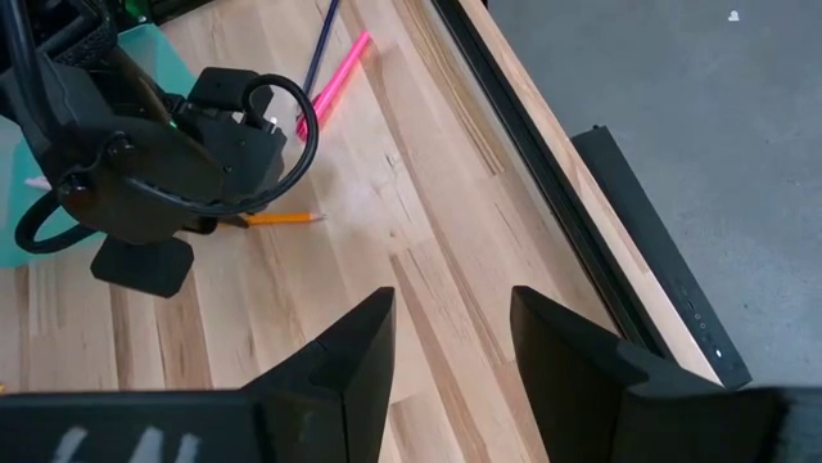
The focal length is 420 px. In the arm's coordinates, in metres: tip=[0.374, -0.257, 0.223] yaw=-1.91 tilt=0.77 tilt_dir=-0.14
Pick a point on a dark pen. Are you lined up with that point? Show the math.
Dark pen: pixel (321, 37)
Going straight down, the gripper lands at: (486, 369)
Gap right in the picture ≈ -0.160 m
Gap up in the picture ≈ 0.350 m
Picture right, in the arm's axes = (cos(yaw), sin(yaw)) = (cos(-1.91), sin(-1.91)) = (-0.333, -0.943)
Picture up, in the arm's axes = (-sin(yaw), cos(yaw)) = (0.943, -0.333)
Move = gap right * picture right + gap up * picture up = -0.160 * (-0.333, -0.943) + 0.350 * (0.943, -0.333) = (0.383, 0.034) m
New position = tip + move = (0.374, -0.257) + (0.383, 0.034) = (0.757, -0.223) m
Distance to move = sqrt(0.383^2 + 0.034^2) = 0.385 m
Lined up (within 0.02 m)? 0.385 >= 0.02, so no
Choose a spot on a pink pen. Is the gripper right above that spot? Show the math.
Pink pen: pixel (337, 77)
Going straight down, the gripper lands at: (486, 369)
Gap right in the picture ≈ -0.137 m
Gap up in the picture ≈ 0.288 m
Picture right, in the arm's axes = (cos(yaw), sin(yaw)) = (cos(-1.91), sin(-1.91)) = (-0.333, -0.943)
Picture up, in the arm's axes = (-sin(yaw), cos(yaw)) = (0.943, -0.333)
Move = gap right * picture right + gap up * picture up = -0.137 * (-0.333, -0.943) + 0.288 * (0.943, -0.333) = (0.317, 0.033) m
New position = tip + move = (0.374, -0.257) + (0.317, 0.033) = (0.691, -0.224) m
Distance to move = sqrt(0.317^2 + 0.033^2) = 0.319 m
Lined up (within 0.02 m)? 0.319 >= 0.02, so no
